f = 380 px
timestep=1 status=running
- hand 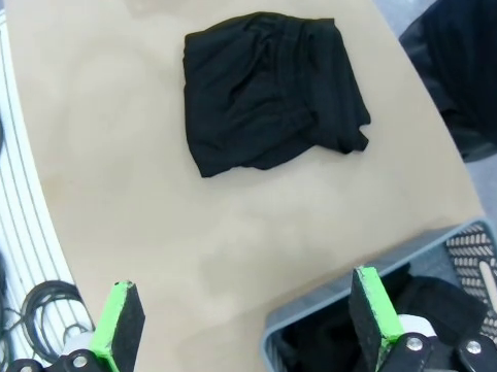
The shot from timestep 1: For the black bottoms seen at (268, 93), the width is 0.24 metres.
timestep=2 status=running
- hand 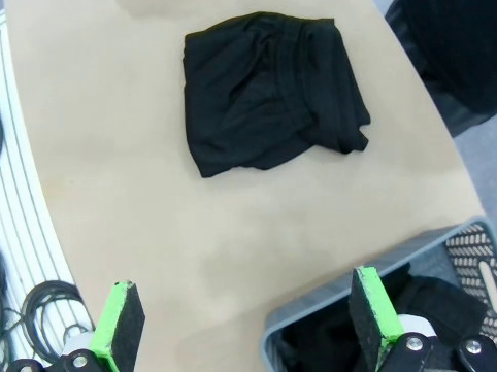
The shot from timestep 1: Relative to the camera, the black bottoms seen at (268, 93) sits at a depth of 0.48 metres.
